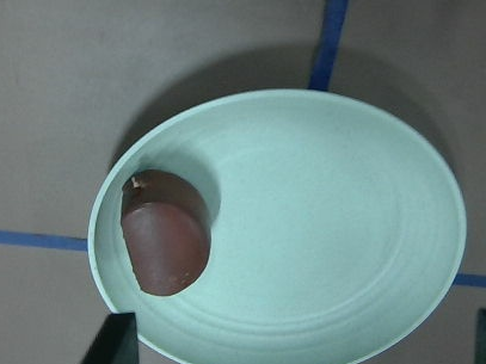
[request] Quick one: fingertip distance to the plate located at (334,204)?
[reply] about 5.9 inches
